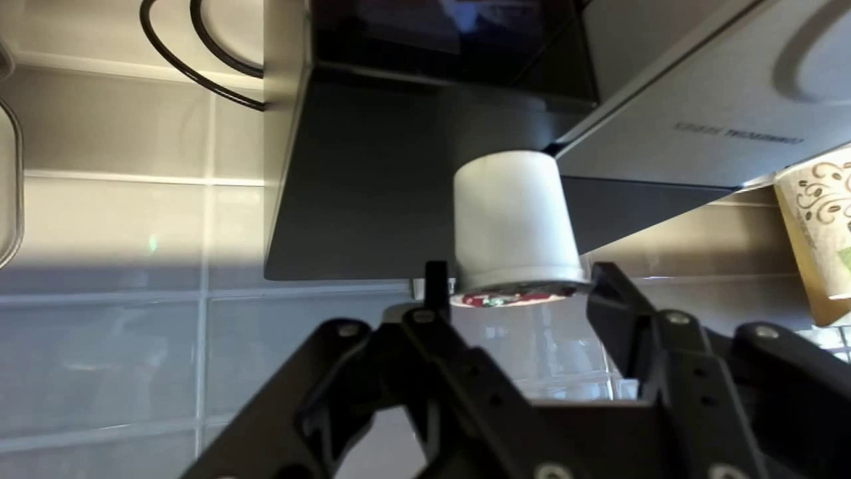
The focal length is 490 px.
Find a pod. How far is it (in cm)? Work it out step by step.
Position in the image: (516, 219)
Endpoints: (513, 151), (519, 305)
Apparent span = √((519 - 513)² + (305 - 151)²) = 154 px
True span ≈ 5.1 cm
Distance from the camera = focal length × true span / apparent span = 490 × 5.1 / 154 = 16.2 cm
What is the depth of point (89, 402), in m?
0.368
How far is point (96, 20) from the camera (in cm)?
42.5
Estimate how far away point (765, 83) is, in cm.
13.2
